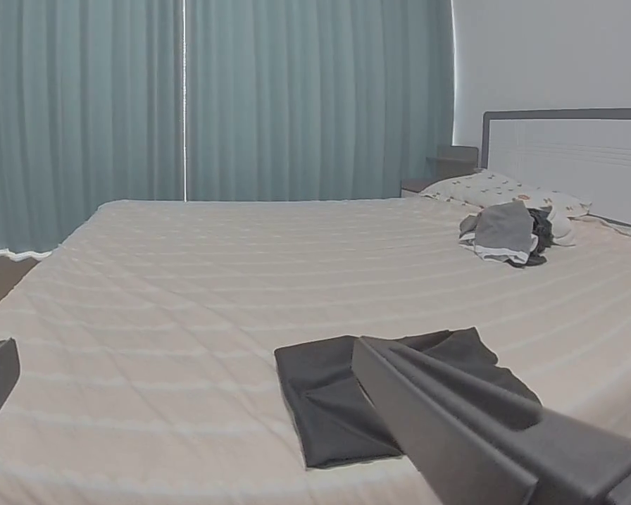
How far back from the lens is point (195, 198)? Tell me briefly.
Point (195, 198) has a depth from the camera of 1.92m.
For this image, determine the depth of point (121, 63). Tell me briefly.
Point (121, 63) has a depth from the camera of 1.53m.
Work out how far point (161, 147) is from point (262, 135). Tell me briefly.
The actual distance between point (161, 147) and point (262, 135) is close to 0.56m.
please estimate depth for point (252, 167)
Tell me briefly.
The z-distance from the camera to point (252, 167) is 1.97m.
